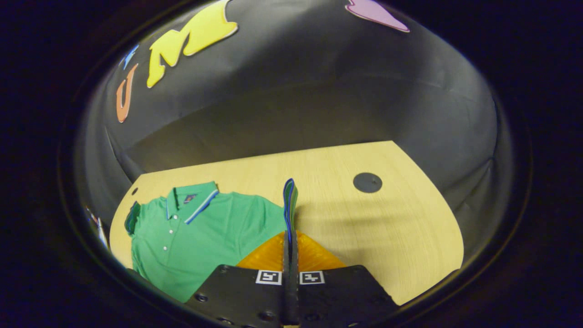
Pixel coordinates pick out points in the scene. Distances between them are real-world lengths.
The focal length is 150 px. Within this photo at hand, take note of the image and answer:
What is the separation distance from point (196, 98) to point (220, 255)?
1.256 feet

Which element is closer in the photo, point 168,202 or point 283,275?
point 283,275

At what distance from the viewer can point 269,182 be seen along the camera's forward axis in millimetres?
309

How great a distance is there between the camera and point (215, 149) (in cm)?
37.9

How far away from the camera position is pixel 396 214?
192 mm

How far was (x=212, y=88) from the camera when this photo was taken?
247mm

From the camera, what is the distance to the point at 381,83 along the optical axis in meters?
0.22

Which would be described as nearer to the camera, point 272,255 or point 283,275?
point 283,275

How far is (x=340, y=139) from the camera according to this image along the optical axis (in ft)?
1.15

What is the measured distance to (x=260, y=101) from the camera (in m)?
0.28

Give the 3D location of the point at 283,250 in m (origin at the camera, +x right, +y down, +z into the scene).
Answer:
(-0.005, 0.064, 0.105)

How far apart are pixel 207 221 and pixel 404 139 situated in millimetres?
540

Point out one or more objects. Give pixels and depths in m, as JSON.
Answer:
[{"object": "green polo shirt", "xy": [200, 232], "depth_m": 0.228}, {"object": "wooden table", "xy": [391, 228], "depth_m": 0.180}, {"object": "black round cap", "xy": [367, 182], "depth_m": 0.257}]

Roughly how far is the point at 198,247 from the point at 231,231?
78mm

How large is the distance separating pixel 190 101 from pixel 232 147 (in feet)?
0.61

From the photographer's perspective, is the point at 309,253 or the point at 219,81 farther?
the point at 219,81

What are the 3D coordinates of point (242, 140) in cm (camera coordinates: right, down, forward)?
(-11.8, -10.8, 35.8)

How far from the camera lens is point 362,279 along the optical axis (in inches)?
2.18
